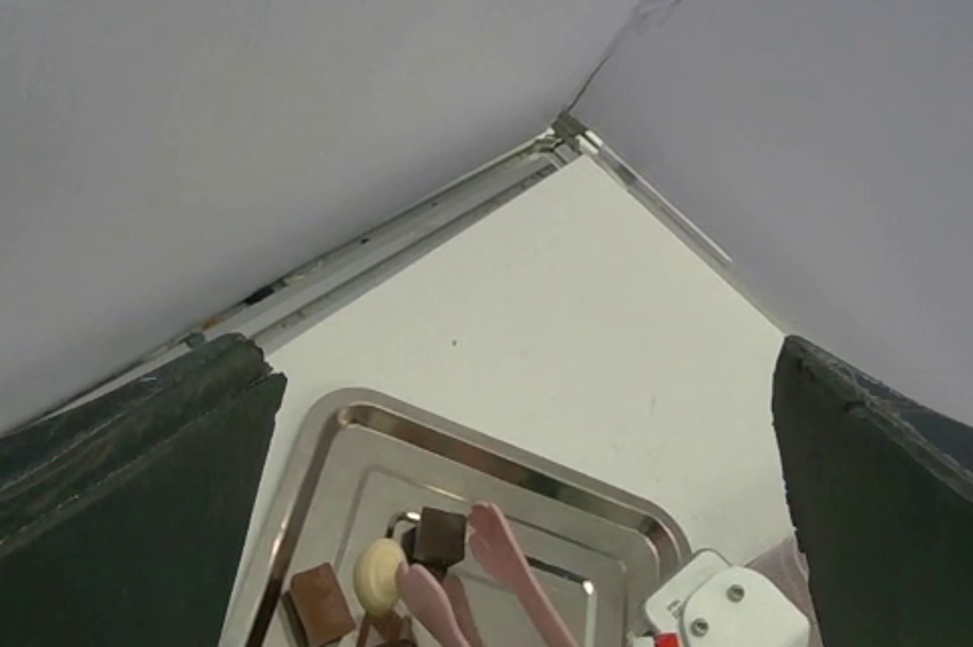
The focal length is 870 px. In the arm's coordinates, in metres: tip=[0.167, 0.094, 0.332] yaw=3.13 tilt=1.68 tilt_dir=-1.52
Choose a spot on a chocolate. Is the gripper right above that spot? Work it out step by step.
Chocolate: at (314, 591)
Spot straight below the gripper: below the picture
Error right in the picture ≈ 0.042 m
Error up in the picture ≈ 0.092 m
Picture right, in the arm's axes = (cos(yaw), sin(yaw)) = (cos(3.13), sin(3.13)) = (-1.000, 0.012)
Picture up, in the arm's axes = (-sin(yaw), cos(yaw)) = (-0.012, -1.000)
Move = error right × picture right + error up × picture up = 0.042 × (-1.000, 0.012) + 0.092 × (-0.012, -1.000) = (-0.043, -0.091) m
Goal = tip + move = (0.167, 0.094) + (-0.043, -0.091) = (0.124, 0.003) m
Length of the move = √((-0.043)² + (-0.091)²) = 0.101 m
Lined up (within 0.02 m)? 0.101 ≥ 0.02, so no
